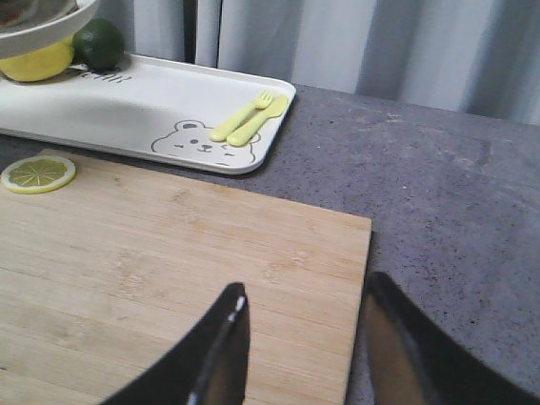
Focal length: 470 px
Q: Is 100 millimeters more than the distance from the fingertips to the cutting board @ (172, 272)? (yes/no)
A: no
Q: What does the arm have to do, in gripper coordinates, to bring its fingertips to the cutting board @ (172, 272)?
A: left 99 millimeters, down 109 millimeters, forward 200 millimeters
